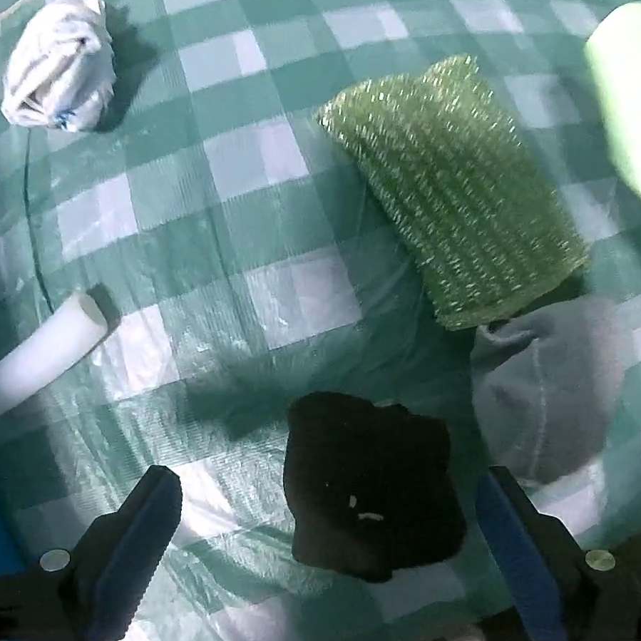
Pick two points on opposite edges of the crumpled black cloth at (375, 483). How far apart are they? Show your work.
True size ≈ 4.5 cm
Opposite edges: (285, 496), (448, 473)
Apparent size = √((448 - 285)² + (496 - 473)²) = 165 px
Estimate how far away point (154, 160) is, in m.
0.156
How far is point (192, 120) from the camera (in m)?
0.157
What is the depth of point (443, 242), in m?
0.147
